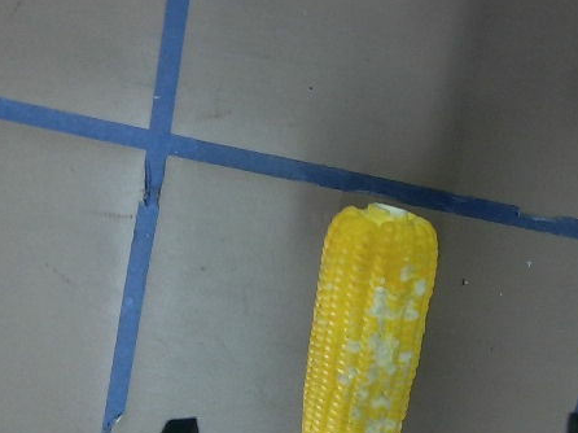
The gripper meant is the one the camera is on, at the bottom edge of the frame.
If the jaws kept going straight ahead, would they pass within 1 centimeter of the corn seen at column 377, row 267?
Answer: No
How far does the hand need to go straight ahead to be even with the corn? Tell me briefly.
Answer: 9.2 centimeters along the approach axis.
